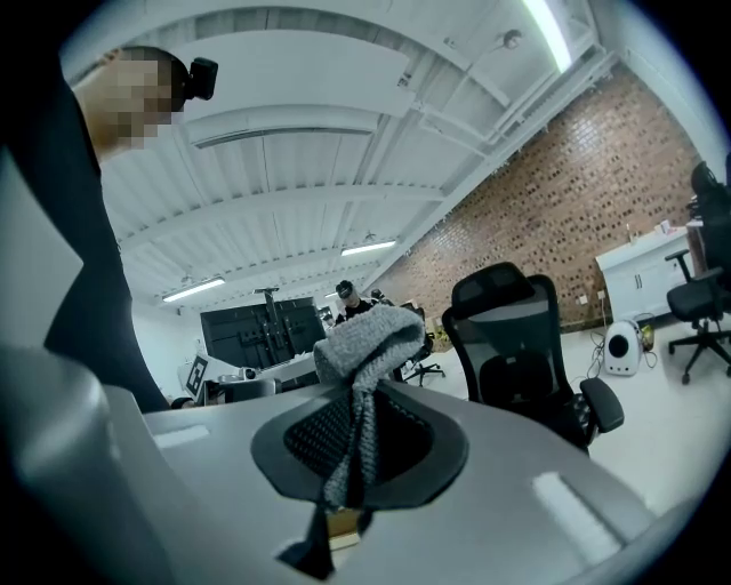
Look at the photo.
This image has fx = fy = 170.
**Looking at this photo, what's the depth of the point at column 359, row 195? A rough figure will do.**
88 inches

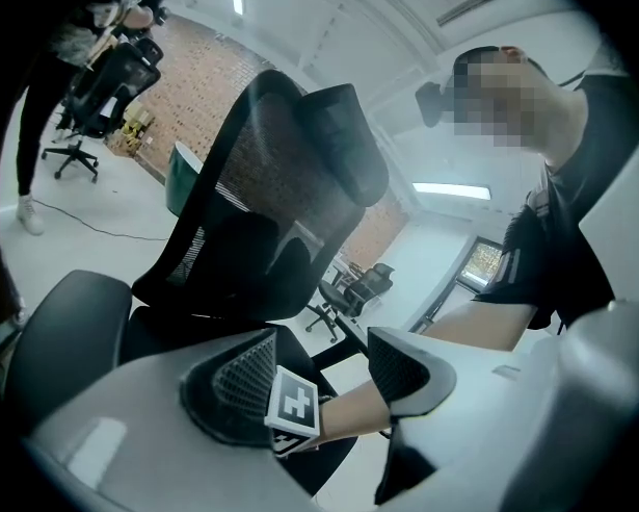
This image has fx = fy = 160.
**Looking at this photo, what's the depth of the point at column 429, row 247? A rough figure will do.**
100 inches

